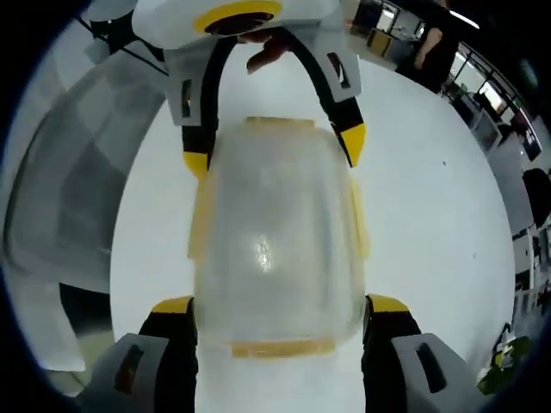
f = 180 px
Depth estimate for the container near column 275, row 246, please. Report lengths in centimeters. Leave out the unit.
12.9
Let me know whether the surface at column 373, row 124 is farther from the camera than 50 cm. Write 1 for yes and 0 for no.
0
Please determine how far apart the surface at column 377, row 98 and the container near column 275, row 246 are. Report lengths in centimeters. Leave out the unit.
41.5
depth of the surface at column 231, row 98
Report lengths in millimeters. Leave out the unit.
261
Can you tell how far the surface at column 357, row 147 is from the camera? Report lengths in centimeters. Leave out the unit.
12.6
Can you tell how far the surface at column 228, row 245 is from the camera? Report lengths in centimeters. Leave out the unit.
13.0
